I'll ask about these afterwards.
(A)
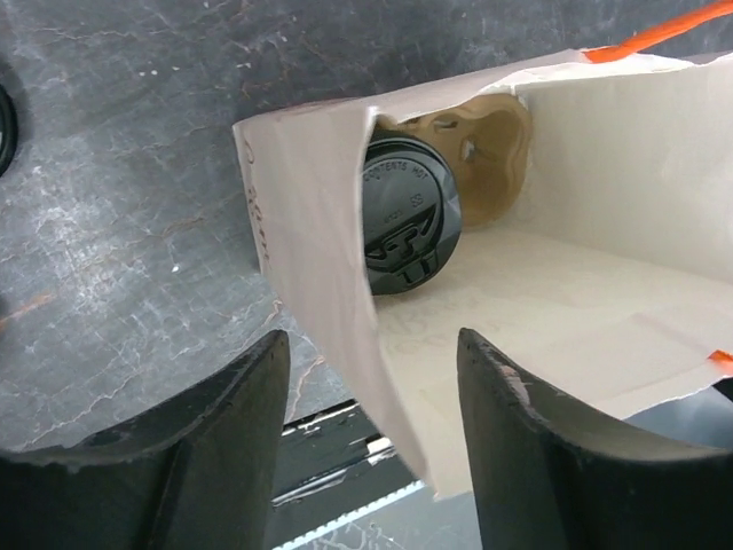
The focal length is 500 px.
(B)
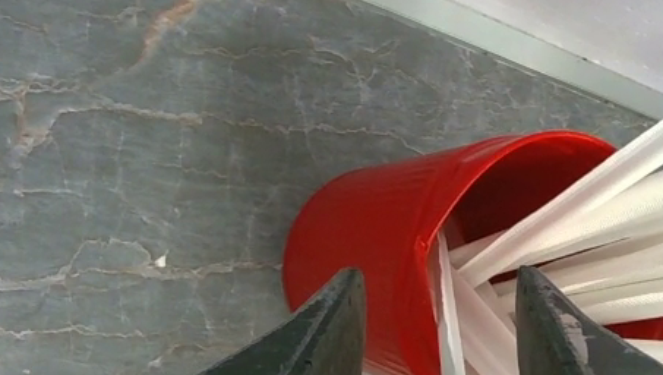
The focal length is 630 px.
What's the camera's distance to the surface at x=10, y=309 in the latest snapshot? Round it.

Close to 28 centimetres.

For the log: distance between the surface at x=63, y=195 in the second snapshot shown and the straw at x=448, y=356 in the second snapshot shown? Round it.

Around 19 centimetres.

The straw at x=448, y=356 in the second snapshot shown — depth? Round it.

18 centimetres.

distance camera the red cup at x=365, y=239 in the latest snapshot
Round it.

Approximately 23 centimetres.

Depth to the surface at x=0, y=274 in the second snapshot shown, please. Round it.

28 centimetres or so.

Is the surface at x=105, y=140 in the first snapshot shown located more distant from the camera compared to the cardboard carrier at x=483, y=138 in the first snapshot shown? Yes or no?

no

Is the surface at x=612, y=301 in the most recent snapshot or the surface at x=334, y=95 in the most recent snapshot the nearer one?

The surface at x=612, y=301 in the most recent snapshot is closer.

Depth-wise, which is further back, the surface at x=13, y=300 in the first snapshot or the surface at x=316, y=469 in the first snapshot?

That would be the surface at x=316, y=469 in the first snapshot.

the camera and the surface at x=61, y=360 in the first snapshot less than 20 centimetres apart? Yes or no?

no

